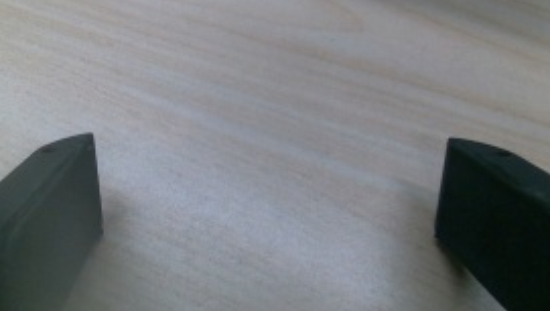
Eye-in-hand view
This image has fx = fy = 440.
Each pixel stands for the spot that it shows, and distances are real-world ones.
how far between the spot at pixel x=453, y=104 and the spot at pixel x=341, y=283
Straight line: 6.0 centimetres.
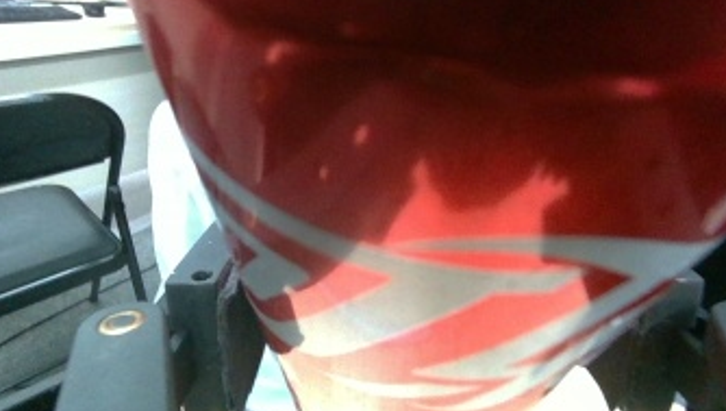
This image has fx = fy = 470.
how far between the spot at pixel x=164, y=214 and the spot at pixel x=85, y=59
Straight line: 141.6 centimetres.
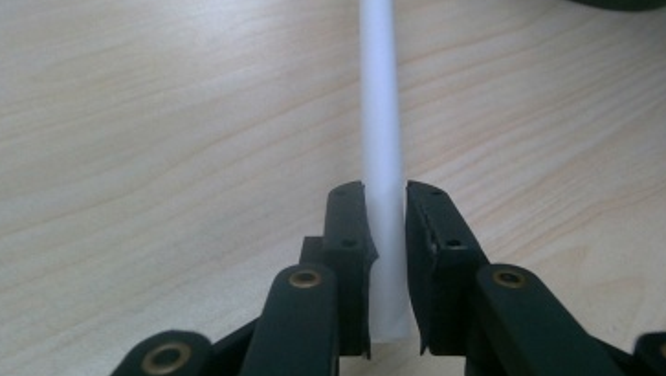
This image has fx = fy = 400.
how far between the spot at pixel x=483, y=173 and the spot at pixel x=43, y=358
Straight line: 16.2 centimetres.
